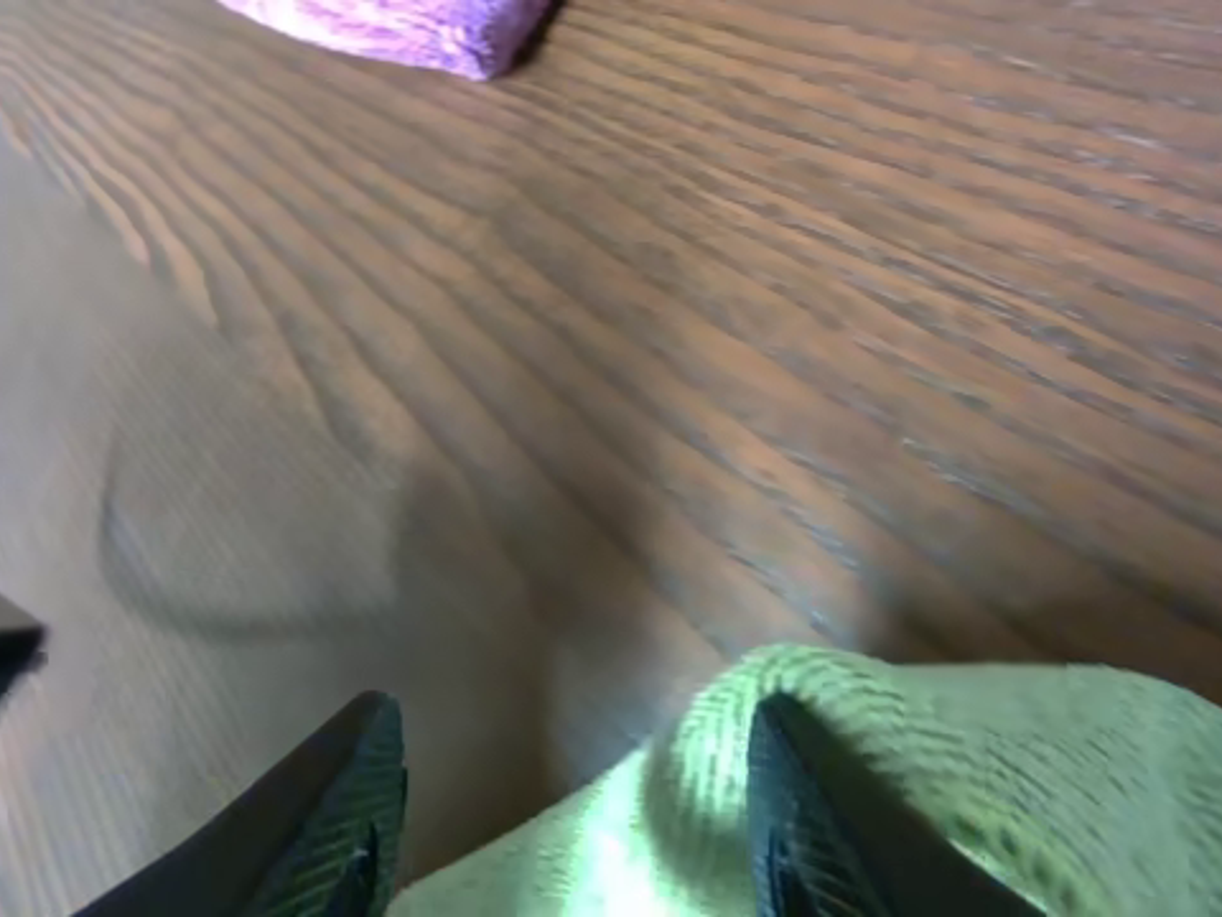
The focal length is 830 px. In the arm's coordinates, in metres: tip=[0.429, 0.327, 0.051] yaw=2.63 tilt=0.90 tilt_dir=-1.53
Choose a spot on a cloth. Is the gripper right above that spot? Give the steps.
Cloth: at (1106, 790)
Where the gripper would land: (757, 745)
Gap right in the image ≈ 0.051 m
Gap up in the image ≈ -0.003 m
Image right, in the arm's axes = (cos(yaw), sin(yaw)) = (cos(2.63), sin(2.63)) = (-0.872, 0.490)
Image up, in the arm's axes = (-sin(yaw), cos(yaw)) = (-0.490, -0.872)
Move = gap right · image right + gap up · image up = 0.051 · (-0.872, 0.490) + (-0.003) · (-0.490, -0.872) = (-0.043, 0.028) m
Goal = tip + move = (0.429, 0.327) + (-0.043, 0.028) = (0.386, 0.355) m
Distance to move = √((-0.043)² + 0.028²) = 0.051 m
Lined up (within 0.02 m)? 0.051 ≥ 0.02, so no
